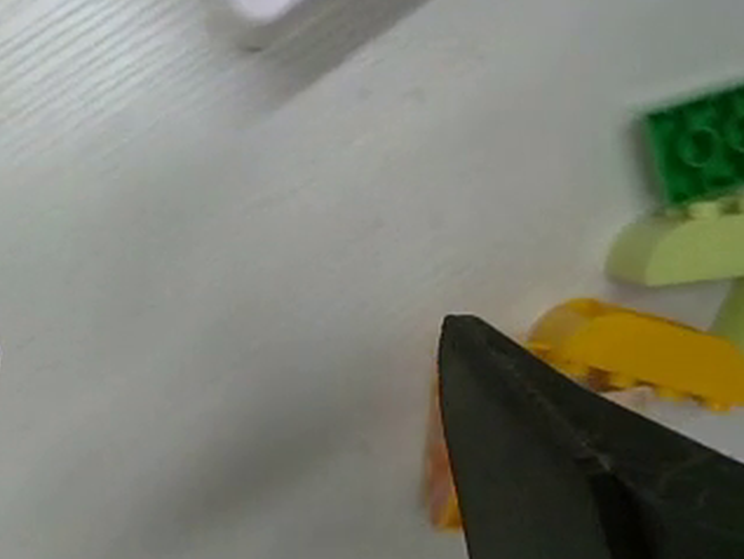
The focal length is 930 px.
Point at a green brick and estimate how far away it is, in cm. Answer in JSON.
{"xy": [717, 142], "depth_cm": 29.0}
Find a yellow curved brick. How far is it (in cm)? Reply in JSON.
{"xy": [712, 240], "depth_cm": 28.3}
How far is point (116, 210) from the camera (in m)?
0.312
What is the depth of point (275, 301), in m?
0.314
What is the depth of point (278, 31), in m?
0.273
